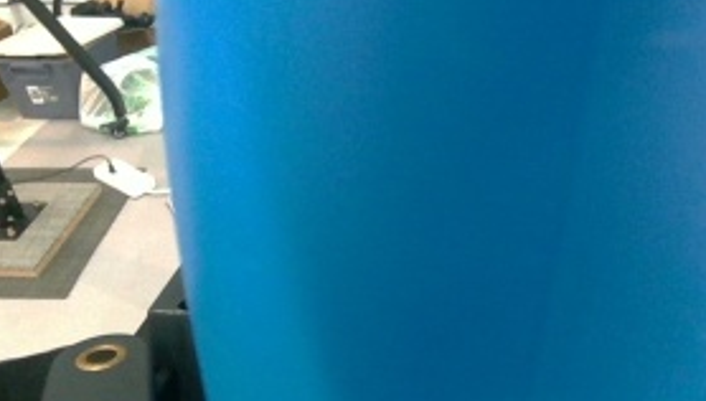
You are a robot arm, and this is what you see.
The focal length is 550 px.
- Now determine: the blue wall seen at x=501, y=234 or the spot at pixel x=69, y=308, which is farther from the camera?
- The spot at pixel x=69, y=308
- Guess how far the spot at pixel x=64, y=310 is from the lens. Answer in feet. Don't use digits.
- Four feet
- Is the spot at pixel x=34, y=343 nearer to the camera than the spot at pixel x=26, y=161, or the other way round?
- The spot at pixel x=34, y=343
